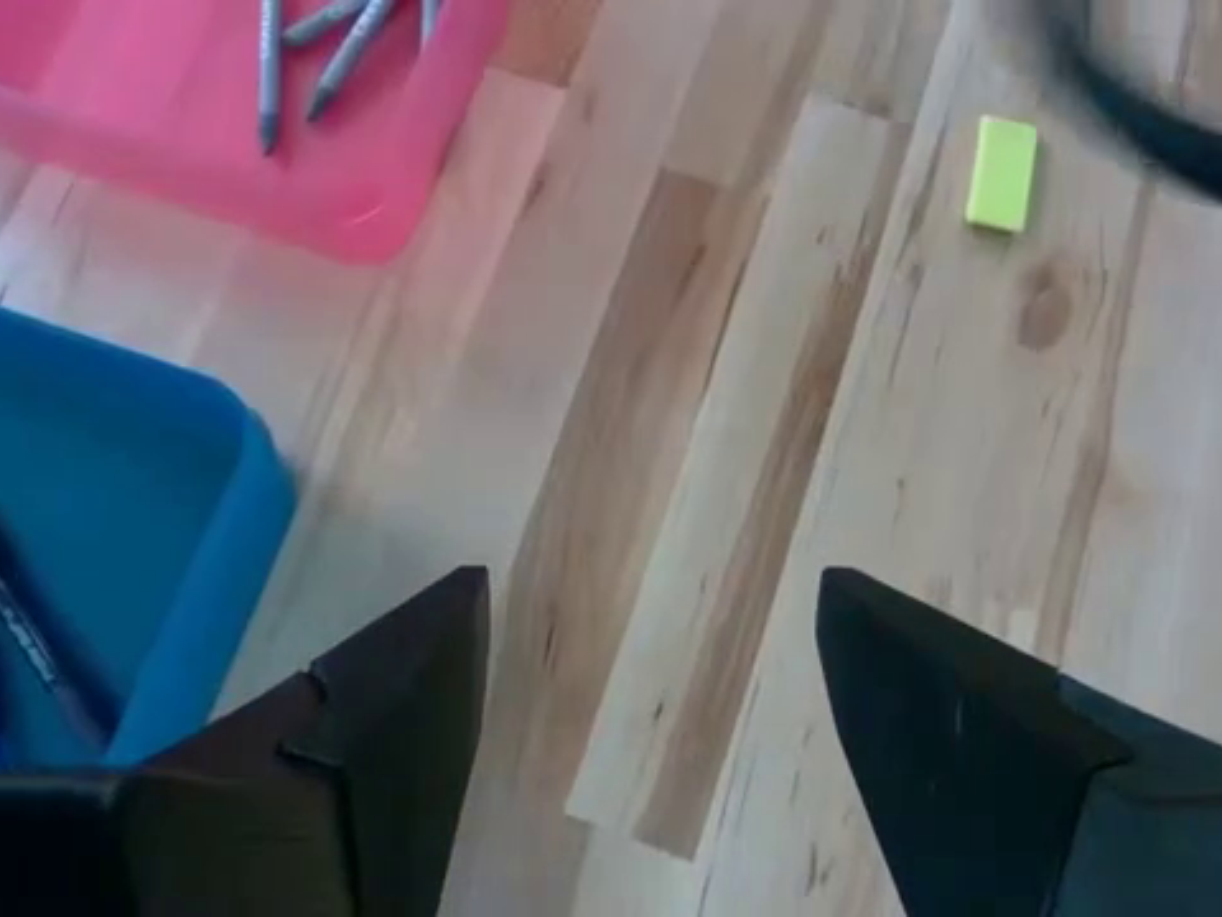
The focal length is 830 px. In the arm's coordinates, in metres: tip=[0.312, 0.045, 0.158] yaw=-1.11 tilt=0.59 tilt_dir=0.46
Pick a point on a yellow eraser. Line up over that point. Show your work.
Yellow eraser: at (1009, 138)
Going straight down, the gripper lands at: (625, 647)
Gap right in the picture ≈ 0.151 m
Gap up in the picture ≈ 0.190 m
Picture right, in the arm's axes = (cos(yaw), sin(yaw)) = (cos(-1.11), sin(-1.11)) = (0.445, -0.896)
Picture up, in the arm's axes = (-sin(yaw), cos(yaw)) = (0.896, 0.445)
Move = gap right × picture right + gap up × picture up = 0.151 × (0.445, -0.896) + 0.190 × (0.896, 0.445) = (0.237, -0.051) m
Target = tip + move = (0.312, 0.045) + (0.237, -0.051) = (0.549, -0.006) m
Distance to move = √(0.237² + (-0.051)²) = 0.242 m
Lined up before moving (within 0.02 m)? 0.242 ≥ 0.02, so no
